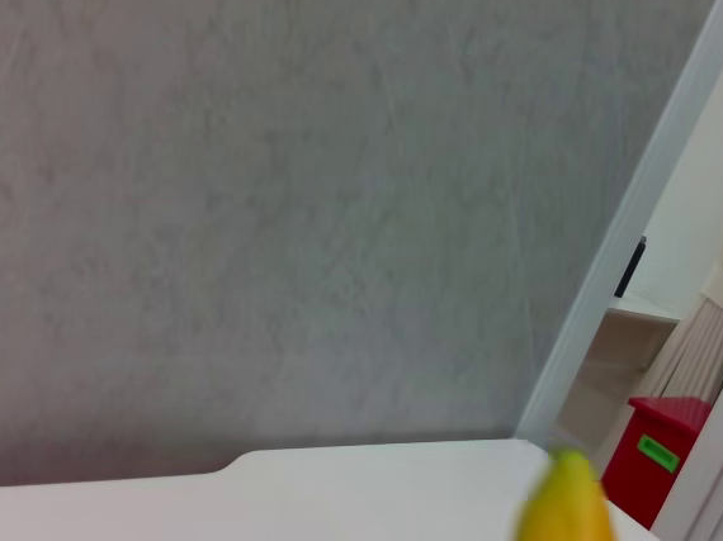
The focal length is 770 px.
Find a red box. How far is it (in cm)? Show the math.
Position in the image: (660, 452)
Edge pixels: (621, 437), (680, 467)
Apparent size = √((680 − 621)² + (467 − 437)²) = 66 px
Real size ≈ 14.1 cm
Distance from the camera = focal length × real size / apparent size = 770 × 14.1 / 66 = 164.5 cm
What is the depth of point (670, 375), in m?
2.086
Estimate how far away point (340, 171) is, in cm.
55.7
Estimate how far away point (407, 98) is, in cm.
56.8
